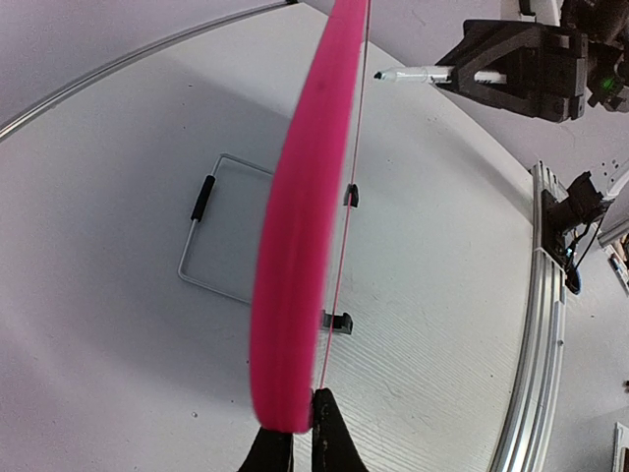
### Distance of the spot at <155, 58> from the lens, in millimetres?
422 millimetres

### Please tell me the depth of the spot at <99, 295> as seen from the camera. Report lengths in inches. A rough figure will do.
10 inches

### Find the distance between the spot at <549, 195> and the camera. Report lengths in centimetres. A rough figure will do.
62 centimetres

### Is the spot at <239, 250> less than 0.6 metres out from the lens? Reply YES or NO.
YES

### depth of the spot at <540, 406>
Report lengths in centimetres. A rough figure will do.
35 centimetres

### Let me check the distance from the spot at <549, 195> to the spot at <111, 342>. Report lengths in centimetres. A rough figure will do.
83 centimetres

